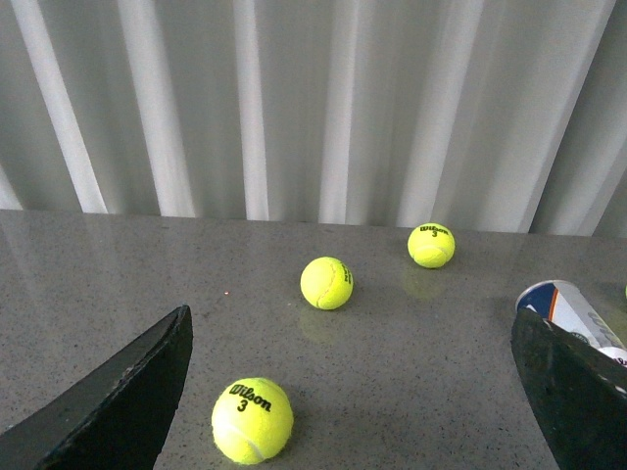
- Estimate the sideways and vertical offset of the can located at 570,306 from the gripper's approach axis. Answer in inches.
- 9.6 in to the right / 6.9 in down
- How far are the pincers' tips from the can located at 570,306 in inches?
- Roughly 14.6 in
